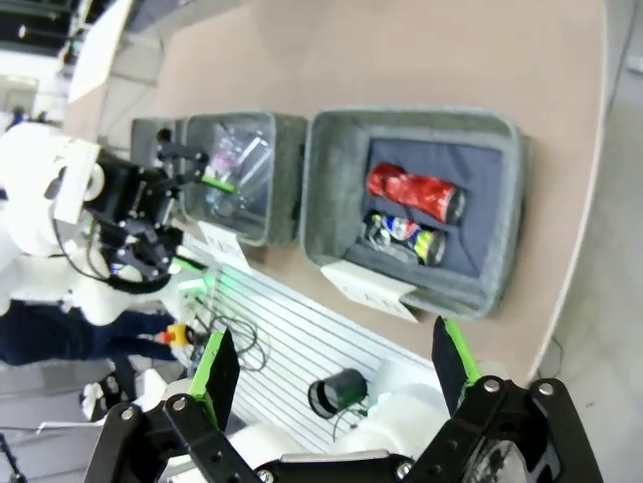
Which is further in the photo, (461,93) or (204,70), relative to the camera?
(204,70)

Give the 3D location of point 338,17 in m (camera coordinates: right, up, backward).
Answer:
(0.030, 0.425, -0.585)

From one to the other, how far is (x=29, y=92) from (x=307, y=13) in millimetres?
5275

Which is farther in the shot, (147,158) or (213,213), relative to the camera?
(147,158)

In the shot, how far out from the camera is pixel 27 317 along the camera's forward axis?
1.360 meters

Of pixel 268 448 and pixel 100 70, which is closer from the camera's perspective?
pixel 268 448

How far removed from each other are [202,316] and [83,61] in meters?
2.322

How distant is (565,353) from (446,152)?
1056mm

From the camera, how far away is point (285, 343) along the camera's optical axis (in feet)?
2.921

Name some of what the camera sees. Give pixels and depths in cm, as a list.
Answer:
- black can (404, 236): 47.4 cm
- red can (414, 192): 45.4 cm
- basket (331, 192): 55.3 cm

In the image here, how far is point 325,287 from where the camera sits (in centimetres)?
61.9

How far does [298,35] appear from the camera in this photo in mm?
650

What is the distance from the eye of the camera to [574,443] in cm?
6.8

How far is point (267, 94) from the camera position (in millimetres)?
708

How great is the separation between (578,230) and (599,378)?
1.040 meters

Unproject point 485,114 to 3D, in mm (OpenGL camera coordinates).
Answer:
(166, 136, -331)

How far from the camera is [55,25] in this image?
10.775 feet

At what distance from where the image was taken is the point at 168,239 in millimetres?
394
